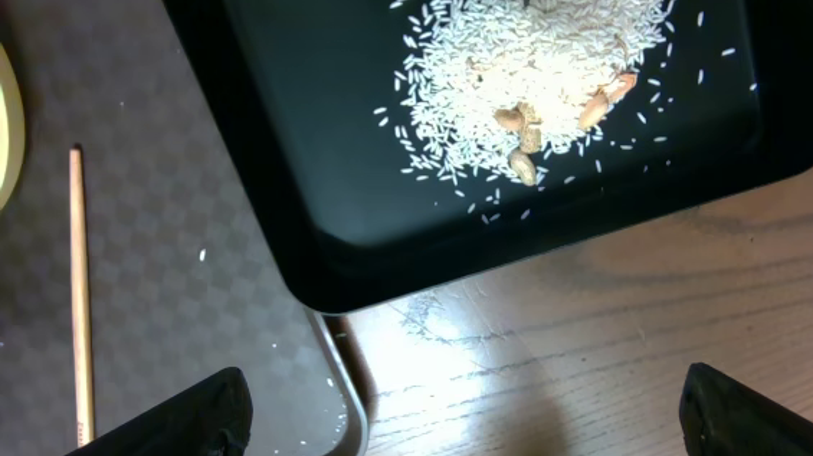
How far past the fingertips, in the pointing direction, is the black tray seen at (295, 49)?
a. 18 centimeters
b. 10 centimeters
a. 18 centimeters
In this picture, the black tray is left of the gripper or right?
a. left
b. right
a. left
